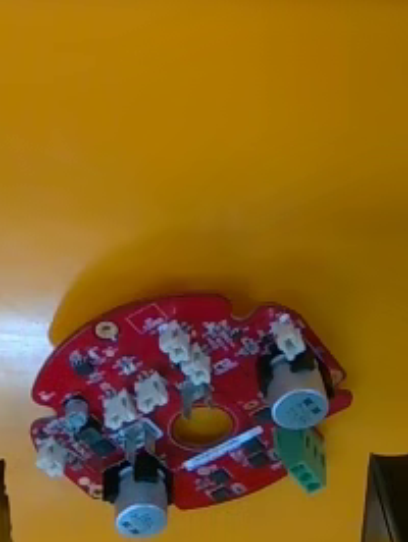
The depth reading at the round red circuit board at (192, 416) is twenty-six centimetres.
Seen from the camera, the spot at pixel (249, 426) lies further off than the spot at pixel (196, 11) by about six centimetres.
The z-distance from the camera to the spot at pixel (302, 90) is twenty-one centimetres.
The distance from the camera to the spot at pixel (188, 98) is twenty-one centimetres.
